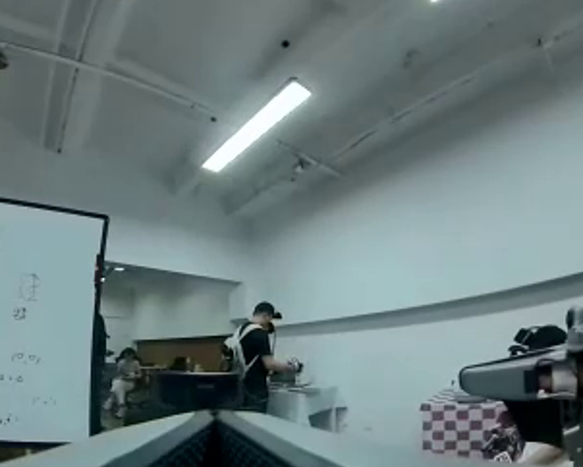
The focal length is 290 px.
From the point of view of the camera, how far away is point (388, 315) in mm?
2800

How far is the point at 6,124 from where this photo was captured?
7.240 ft

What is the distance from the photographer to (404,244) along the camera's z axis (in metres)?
2.823

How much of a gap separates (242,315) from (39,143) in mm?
3382

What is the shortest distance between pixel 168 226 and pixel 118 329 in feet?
11.405

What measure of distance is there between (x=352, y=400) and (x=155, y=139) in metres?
3.561

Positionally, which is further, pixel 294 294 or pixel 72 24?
pixel 294 294

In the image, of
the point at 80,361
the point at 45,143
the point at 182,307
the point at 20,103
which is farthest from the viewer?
the point at 182,307

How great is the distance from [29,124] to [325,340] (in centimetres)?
415.9

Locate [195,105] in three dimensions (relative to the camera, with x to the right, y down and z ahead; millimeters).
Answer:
(-697, -1027, 2133)

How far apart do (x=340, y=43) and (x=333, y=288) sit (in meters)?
2.290

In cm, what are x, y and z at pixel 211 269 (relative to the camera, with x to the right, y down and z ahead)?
(-103.0, 45.9, 367.4)

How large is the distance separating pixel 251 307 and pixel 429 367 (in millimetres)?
2307

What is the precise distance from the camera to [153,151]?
10.551 ft

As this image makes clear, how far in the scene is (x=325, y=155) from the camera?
329.3cm

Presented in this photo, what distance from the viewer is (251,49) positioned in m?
2.282

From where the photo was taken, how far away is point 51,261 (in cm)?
80.5

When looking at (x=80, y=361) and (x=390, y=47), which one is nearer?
(x=80, y=361)

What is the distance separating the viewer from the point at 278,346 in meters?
3.539

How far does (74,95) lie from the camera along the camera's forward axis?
6.864 ft

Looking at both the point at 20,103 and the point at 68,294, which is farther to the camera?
the point at 20,103

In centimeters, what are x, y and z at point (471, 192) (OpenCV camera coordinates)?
(157.1, -37.9, 250.8)

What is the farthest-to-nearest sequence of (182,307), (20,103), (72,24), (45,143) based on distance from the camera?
1. (182,307)
2. (45,143)
3. (20,103)
4. (72,24)
